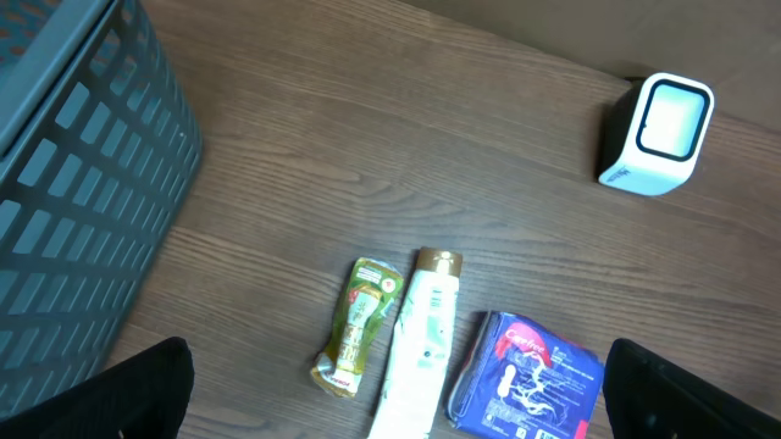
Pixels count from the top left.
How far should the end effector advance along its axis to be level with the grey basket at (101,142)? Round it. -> 0.18 m along the approach axis.
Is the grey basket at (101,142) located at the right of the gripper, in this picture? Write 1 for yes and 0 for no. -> 0
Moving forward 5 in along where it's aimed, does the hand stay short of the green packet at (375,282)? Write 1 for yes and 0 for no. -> 1
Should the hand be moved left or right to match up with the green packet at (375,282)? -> Pretty sure it's left.
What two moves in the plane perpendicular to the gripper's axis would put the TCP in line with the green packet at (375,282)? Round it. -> Go 0.02 m to the left and 0.16 m down.
